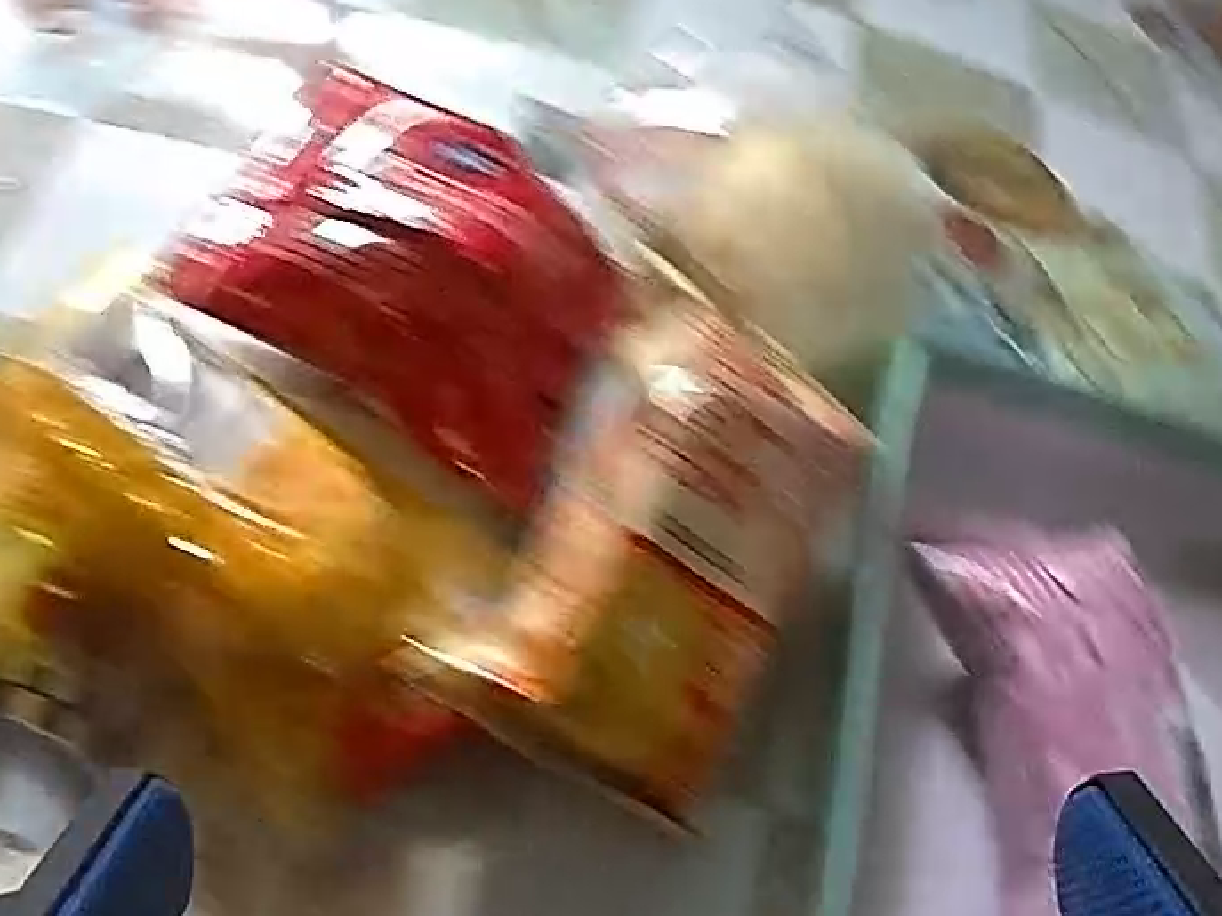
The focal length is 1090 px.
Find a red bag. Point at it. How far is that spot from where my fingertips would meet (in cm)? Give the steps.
Where the fingertips would meet: pixel (614, 762), depth ≈ 13.1 cm
Red bag: pixel (388, 246), depth ≈ 20.4 cm
Forward = object depth − fingertip depth = 20.4 − 13.1 = 7.3 cm
Right of the fingertips ≈ -4.3 cm
Down from the fingertips ≈ -7.9 cm
Distance = √(forward² + right² + down²) = √(7.3² + (-4.3)² + (-7.9)²) = 11.6 cm
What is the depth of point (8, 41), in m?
0.26
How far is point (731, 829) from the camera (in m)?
0.21
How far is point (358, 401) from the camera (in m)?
0.21
